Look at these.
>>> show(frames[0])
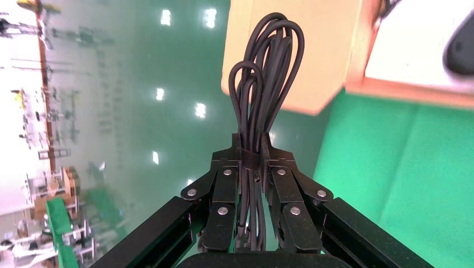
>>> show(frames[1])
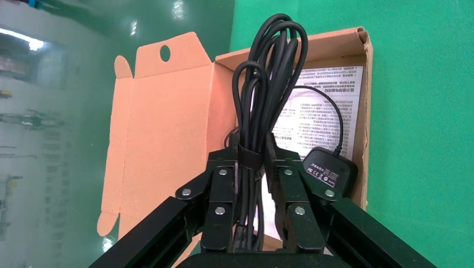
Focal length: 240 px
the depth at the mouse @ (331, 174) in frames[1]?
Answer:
The mouse @ (331, 174) in frames[1] is at a depth of 22.9 centimetres.
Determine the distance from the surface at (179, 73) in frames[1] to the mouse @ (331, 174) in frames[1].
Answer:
A straight line from the surface at (179, 73) in frames[1] to the mouse @ (331, 174) in frames[1] would be 24.1 centimetres long.
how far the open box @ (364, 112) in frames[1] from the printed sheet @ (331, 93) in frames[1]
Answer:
The open box @ (364, 112) in frames[1] and the printed sheet @ (331, 93) in frames[1] are 4.6 centimetres apart.
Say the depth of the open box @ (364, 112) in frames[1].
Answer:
The depth of the open box @ (364, 112) in frames[1] is 21.5 centimetres.
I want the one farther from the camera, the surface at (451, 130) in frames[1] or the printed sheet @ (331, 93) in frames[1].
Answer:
Looking at the surface at (451, 130) in frames[1] and the printed sheet @ (331, 93) in frames[1], the one further back is the printed sheet @ (331, 93) in frames[1].
